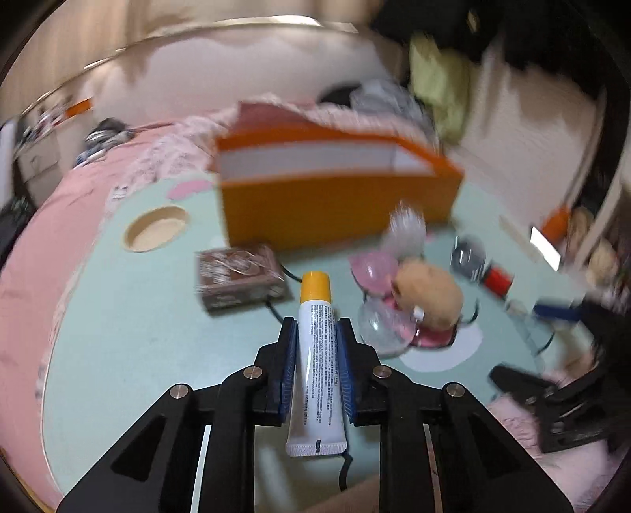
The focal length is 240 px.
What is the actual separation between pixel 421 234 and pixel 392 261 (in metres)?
0.033

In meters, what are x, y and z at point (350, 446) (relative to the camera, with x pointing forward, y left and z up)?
(0.096, -0.019, -0.092)

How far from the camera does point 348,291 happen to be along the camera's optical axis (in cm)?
17.0

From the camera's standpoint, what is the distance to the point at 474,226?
260 millimetres

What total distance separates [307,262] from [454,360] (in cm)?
13.0

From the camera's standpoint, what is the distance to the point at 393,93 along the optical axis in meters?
0.938

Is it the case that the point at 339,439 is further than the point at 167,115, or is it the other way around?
the point at 167,115

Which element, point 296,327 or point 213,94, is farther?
point 213,94

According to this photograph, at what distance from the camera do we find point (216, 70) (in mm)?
894

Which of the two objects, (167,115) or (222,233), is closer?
(222,233)

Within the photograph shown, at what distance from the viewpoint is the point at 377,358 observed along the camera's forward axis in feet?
0.272

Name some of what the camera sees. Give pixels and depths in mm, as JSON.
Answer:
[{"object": "white printed tube", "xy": [316, 367], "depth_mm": 94}, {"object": "brown card box", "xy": [239, 276], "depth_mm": 145}]

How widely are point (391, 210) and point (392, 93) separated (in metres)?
1.136

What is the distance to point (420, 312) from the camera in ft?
0.424

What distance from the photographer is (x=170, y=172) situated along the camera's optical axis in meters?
0.477

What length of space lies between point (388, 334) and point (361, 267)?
5.3 centimetres

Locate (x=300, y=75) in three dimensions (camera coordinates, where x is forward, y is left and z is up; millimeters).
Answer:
(1026, 73, 1027)

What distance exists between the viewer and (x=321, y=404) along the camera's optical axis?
0.083 metres
